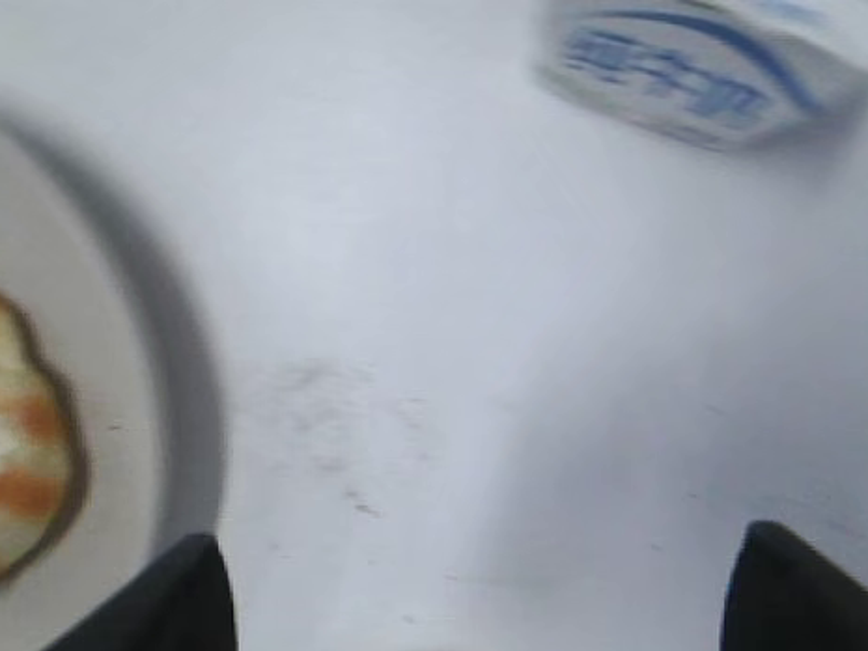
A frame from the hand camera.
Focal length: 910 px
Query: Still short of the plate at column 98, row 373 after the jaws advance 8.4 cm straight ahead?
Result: yes
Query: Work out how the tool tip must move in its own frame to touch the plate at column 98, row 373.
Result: left 11.0 cm, then down 2.8 cm, then forward 15.5 cm
